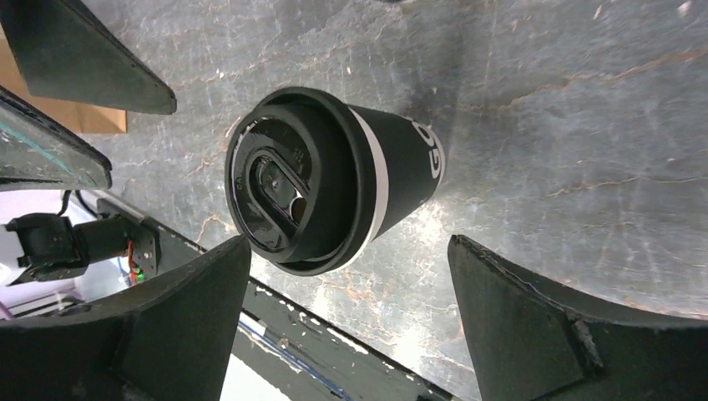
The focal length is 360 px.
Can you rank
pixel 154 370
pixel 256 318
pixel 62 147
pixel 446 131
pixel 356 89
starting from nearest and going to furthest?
pixel 154 370
pixel 62 147
pixel 446 131
pixel 356 89
pixel 256 318

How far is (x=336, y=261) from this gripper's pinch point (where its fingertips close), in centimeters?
1.3

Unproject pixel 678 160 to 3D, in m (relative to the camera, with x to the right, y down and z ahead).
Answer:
(0.159, -0.020, 0.174)

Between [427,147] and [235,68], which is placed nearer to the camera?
[427,147]

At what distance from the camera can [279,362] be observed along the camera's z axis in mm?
395

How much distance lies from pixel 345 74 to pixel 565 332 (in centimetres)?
24.9

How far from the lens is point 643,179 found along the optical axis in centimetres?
18.3

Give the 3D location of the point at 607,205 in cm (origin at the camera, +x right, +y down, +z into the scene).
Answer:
(13.9, 0.2, 19.4)

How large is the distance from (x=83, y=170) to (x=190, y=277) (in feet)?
0.257

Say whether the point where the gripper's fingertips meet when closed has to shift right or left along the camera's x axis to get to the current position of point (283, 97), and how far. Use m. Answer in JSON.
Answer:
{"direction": "left", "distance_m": 0.030}

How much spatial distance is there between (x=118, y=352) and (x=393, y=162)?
0.130 meters

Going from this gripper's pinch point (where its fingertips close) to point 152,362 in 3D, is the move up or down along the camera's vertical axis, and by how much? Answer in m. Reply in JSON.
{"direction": "down", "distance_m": 0.017}

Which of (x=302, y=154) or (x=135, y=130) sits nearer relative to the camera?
(x=302, y=154)

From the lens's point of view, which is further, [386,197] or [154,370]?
[386,197]

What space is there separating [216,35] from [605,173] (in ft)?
1.167

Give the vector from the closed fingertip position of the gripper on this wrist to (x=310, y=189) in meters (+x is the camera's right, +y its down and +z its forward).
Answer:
(-0.015, -0.022, -0.006)

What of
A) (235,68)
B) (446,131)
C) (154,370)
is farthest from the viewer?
(235,68)

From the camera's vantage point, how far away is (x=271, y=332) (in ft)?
1.309

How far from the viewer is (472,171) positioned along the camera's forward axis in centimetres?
23.5

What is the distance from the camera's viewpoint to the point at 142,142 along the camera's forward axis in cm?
49.9

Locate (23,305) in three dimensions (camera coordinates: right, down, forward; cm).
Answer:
(-65.5, 20.7, 71.5)

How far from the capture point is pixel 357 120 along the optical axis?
0.516 feet

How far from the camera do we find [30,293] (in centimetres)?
72.0

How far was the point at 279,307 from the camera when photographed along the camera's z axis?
0.383 meters

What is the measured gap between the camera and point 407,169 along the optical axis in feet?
0.601

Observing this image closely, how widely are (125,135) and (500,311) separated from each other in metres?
0.582

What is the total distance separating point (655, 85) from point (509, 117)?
0.222ft
